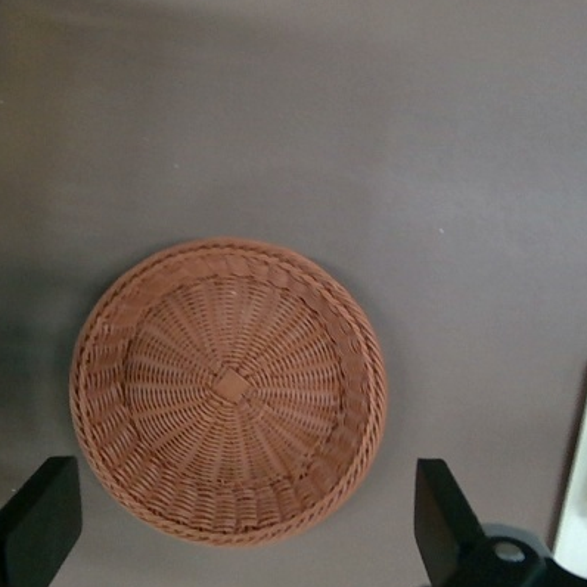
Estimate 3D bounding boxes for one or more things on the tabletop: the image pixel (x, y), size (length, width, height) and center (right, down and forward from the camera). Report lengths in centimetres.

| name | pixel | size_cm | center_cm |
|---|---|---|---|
| round wicker basket | [224, 391] | [28.4, 28.0, 5.5] | [-6.2, 9.2, 55.3] |

